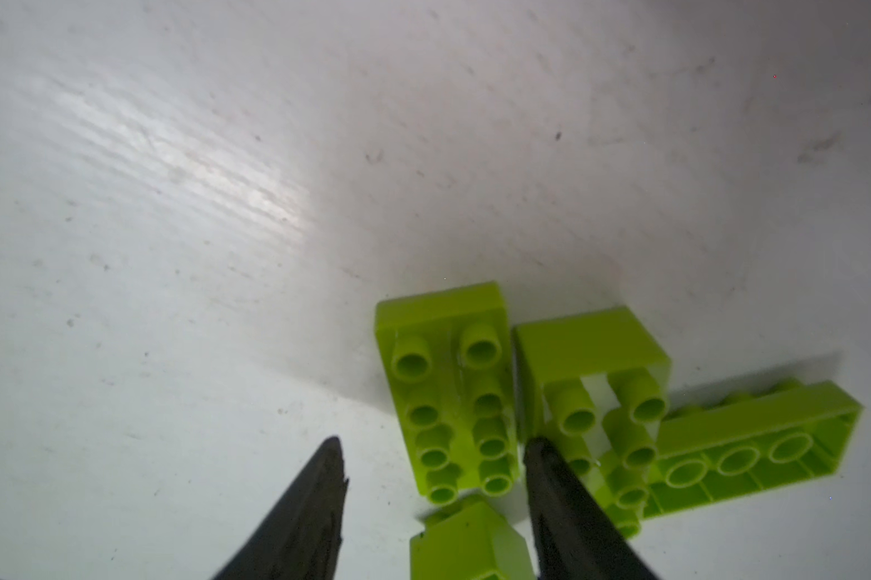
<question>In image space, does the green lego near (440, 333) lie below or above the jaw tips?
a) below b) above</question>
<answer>b) above</answer>
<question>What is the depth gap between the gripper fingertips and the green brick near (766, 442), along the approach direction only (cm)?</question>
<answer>1.3 cm</answer>
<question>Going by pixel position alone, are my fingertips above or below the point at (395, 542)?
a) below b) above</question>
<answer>b) above</answer>
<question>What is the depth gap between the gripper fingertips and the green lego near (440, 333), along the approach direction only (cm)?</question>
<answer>0.8 cm</answer>
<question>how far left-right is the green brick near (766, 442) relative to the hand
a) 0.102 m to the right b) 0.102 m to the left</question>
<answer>a) 0.102 m to the right</answer>
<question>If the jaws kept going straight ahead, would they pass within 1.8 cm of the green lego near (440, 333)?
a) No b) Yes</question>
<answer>a) No</answer>
